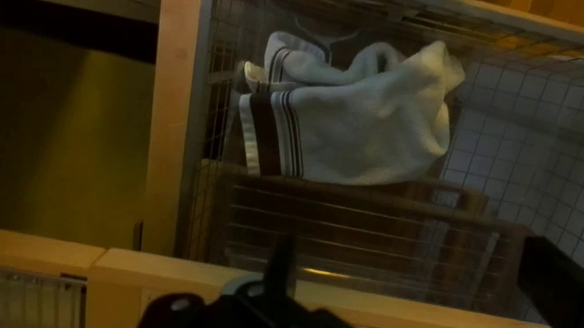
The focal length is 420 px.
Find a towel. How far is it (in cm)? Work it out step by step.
Position in the image: (343, 126)
Opposite edges: (239, 103), (448, 115)
Span in pixels = √((448 - 239)² + (115 - 103)²) = 209 px
Physical span ≈ 28.3 cm
Distance = focal length × physical span / span in pixels = 420 × 28.3 / 209 = 56.9 cm
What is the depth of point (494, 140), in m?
0.657
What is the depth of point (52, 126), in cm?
83.6
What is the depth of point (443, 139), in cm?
58.7
